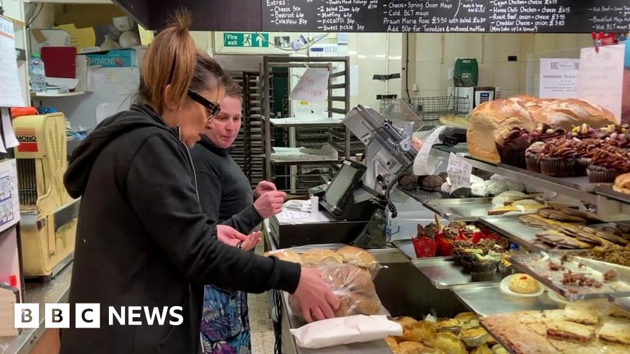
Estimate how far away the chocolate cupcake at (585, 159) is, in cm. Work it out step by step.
Edges: (585, 138), (585, 175)
Actual size ≈ 9.6 cm
Size in the image = 175 - 138 = 37 px
Focal length ≈ 520 px
Distance from the camera = focal length × actual size / size in the image = 520 × 9.6 / 37 = 134.9 cm
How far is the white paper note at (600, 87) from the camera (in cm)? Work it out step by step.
Edges: (621, 43), (616, 121)
Actual size ≈ 26.2 cm
Size in the image = √((621 - 616)² + (121 - 43)²) = 78 px
Distance from the camera = focal length × actual size / size in the image = 520 × 26.2 / 78 = 174.7 cm
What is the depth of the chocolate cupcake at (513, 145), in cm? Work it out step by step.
Edges: (516, 127), (516, 166)
Actual size ≈ 12.0 cm
Size in the image = 166 - 127 = 39 px
Distance from the camera = focal length × actual size / size in the image = 520 × 12.0 / 39 = 160.0 cm
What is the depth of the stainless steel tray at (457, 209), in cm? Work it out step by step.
Edges: (424, 206), (491, 203)
Actual size ≈ 26.1 cm
Size in the image = √((491 - 424)² + (206 - 203)²) = 67 px
Distance from the camera = focal length × actual size / size in the image = 520 × 26.1 / 67 = 202.6 cm
